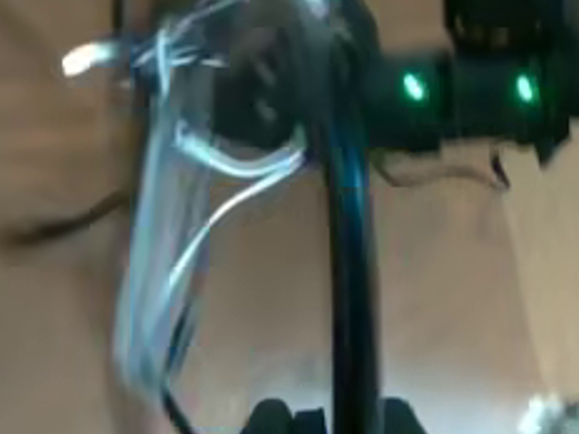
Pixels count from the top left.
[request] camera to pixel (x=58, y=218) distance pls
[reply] 44.2 cm
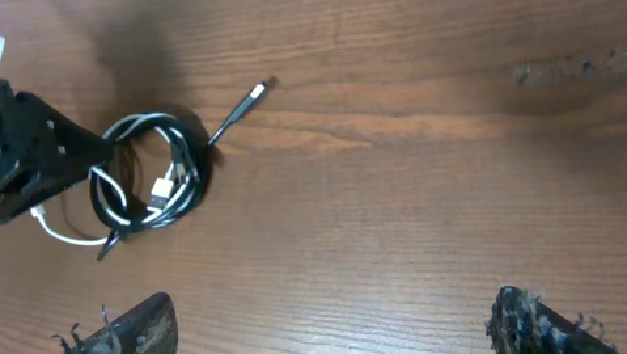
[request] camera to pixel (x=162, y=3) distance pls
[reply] 41.0 cm
